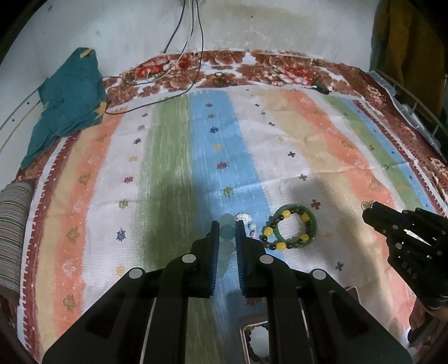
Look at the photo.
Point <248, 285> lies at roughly 6.5 centimeters from the camera.
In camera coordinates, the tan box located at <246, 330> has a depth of 15.6 centimeters.
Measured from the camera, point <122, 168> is 31.5 centimeters away.
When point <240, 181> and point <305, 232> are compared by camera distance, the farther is point <240, 181>.
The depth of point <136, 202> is 26.9 centimeters.
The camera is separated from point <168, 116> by 42.1 centimeters.
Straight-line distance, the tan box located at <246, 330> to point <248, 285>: 16.5 centimeters.
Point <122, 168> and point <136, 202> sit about 10.2 centimeters from each other.
